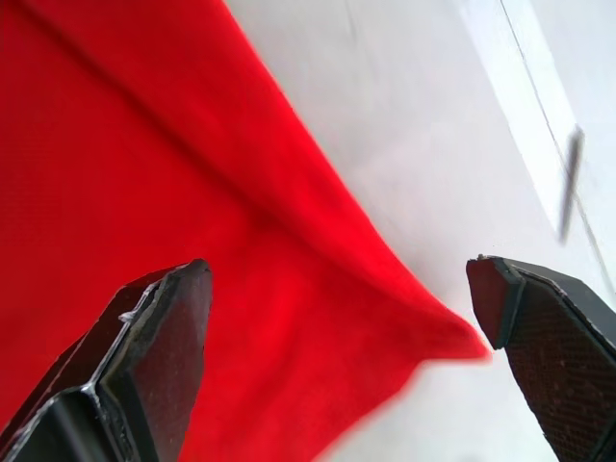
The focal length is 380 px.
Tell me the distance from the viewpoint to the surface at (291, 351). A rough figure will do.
Approx. 5 inches
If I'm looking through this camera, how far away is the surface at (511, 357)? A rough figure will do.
Approx. 3 inches
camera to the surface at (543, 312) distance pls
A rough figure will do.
Approx. 3 inches
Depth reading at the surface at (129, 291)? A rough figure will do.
Approx. 3 inches
